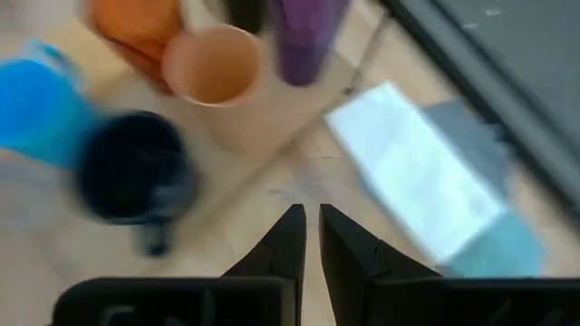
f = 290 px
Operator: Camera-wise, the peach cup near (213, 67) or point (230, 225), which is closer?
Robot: The peach cup near (213, 67).
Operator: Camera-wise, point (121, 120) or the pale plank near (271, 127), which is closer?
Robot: Point (121, 120).
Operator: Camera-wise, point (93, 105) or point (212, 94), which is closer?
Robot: Point (212, 94).
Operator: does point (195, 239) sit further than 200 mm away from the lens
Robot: Yes.
